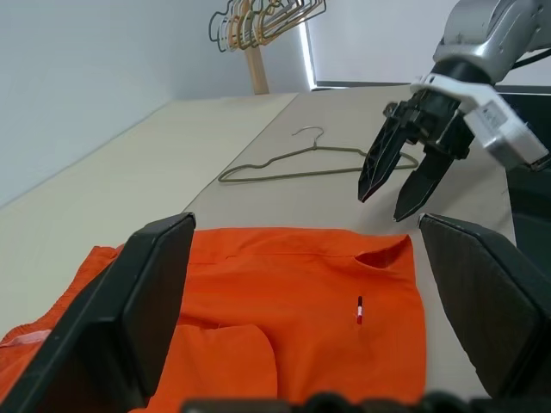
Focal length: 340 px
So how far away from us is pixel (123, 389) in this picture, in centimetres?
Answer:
About 6.6 centimetres.
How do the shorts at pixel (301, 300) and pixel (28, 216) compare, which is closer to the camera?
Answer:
Closer: the shorts at pixel (301, 300)
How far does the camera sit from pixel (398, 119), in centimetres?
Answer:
28.1 centimetres, roughly.
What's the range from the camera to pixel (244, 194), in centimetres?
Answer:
That's 46.3 centimetres.
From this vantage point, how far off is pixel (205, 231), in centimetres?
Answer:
It's roughly 39.4 centimetres from the lens.
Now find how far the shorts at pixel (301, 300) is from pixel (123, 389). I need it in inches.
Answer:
Best guess: 8.7 inches.
